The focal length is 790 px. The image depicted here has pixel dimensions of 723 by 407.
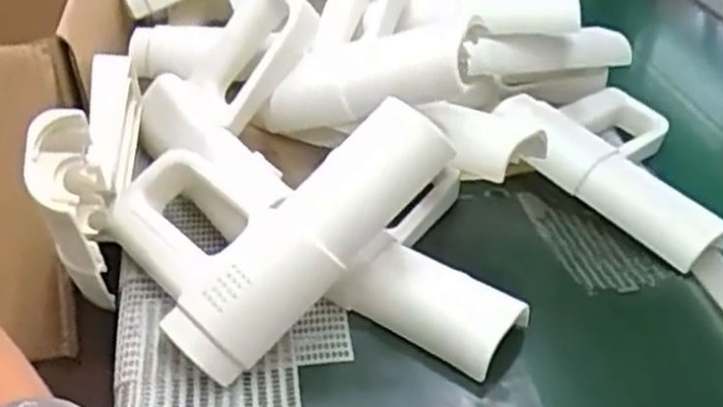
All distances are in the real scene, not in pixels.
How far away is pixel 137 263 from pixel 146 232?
0.93 inches

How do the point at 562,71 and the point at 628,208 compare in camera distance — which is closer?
the point at 628,208

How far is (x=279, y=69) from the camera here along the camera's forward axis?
734 mm

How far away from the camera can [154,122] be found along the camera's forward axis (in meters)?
0.673

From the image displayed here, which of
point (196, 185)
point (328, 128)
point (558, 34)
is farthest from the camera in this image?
point (558, 34)

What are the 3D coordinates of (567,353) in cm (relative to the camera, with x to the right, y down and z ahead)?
(13.4, 9.7, 51.1)

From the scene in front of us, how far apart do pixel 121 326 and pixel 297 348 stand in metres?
0.120

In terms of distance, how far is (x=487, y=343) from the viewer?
0.491m

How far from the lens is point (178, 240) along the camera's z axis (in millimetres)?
546

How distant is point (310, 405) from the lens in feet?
1.588

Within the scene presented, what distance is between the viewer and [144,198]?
22.63 inches

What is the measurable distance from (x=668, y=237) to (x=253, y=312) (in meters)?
0.315

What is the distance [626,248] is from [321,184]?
0.244 metres

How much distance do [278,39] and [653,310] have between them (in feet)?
1.324

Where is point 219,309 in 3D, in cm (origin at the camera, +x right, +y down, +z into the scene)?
(-8.6, 6.4, 47.4)

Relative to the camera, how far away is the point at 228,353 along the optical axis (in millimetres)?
466

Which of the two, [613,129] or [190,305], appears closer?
[190,305]

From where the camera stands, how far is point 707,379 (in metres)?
0.479

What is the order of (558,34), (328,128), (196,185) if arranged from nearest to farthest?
1. (196,185)
2. (328,128)
3. (558,34)

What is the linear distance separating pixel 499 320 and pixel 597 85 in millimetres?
378

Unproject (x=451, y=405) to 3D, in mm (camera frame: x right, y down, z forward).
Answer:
(55, 122, 476)

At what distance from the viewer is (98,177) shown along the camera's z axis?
19.78 inches

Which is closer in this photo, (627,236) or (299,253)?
(299,253)
